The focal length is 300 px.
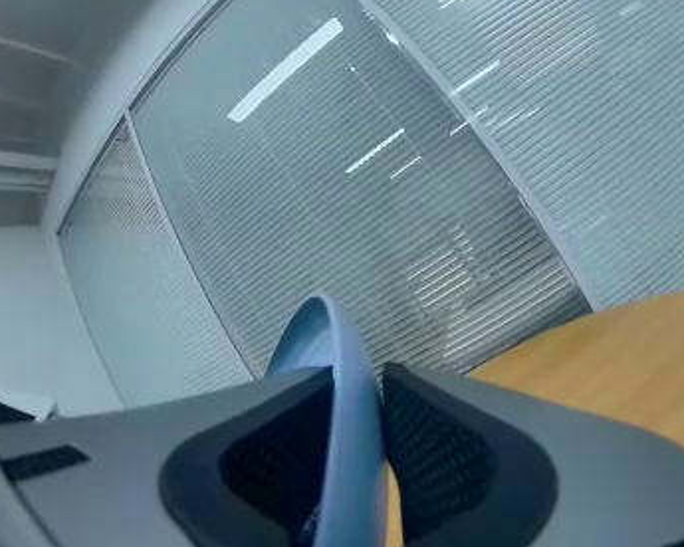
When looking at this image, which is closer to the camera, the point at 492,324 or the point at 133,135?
the point at 492,324

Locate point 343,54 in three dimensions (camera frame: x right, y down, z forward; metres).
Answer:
(-0.007, -0.683, 0.784)

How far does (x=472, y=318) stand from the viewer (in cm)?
80.3

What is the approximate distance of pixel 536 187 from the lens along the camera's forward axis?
0.666m

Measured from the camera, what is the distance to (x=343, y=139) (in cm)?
84.1

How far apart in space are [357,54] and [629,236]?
3.173ft

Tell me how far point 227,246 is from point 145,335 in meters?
0.704

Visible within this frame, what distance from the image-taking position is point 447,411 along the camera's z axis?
67mm

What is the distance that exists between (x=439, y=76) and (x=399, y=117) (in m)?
0.167

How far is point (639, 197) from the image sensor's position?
565 mm

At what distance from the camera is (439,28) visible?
663mm

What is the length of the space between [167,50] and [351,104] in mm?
964

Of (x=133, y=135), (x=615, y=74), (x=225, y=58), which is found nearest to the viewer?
(x=615, y=74)

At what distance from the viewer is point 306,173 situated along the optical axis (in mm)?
903

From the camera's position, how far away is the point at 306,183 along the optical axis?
90.9cm

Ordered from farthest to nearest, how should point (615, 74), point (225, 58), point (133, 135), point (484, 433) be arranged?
point (133, 135), point (225, 58), point (615, 74), point (484, 433)

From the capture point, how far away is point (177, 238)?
113.0cm

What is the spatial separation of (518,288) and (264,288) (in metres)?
0.801

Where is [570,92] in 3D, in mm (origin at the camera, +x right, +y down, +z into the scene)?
(618, -476, 578)

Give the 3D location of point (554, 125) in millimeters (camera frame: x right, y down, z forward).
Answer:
(567, -381, 617)

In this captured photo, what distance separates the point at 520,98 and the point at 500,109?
0.068 metres

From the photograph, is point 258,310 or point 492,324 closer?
point 492,324
